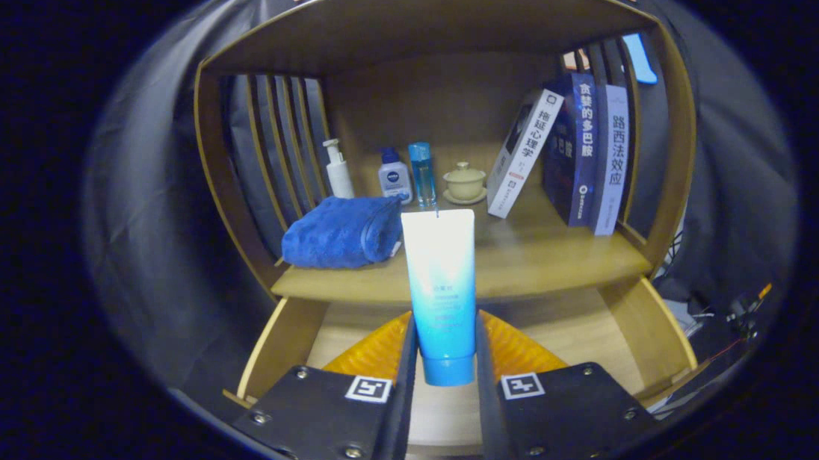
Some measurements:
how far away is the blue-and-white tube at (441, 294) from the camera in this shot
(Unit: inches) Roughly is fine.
About 5 inches

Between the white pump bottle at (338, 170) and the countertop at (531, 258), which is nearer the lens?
The countertop

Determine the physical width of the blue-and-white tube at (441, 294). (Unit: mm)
About 34 millimetres

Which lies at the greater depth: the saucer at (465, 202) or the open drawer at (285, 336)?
The saucer

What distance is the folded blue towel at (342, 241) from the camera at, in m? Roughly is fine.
About 0.30 metres

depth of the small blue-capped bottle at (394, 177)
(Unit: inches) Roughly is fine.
About 19 inches

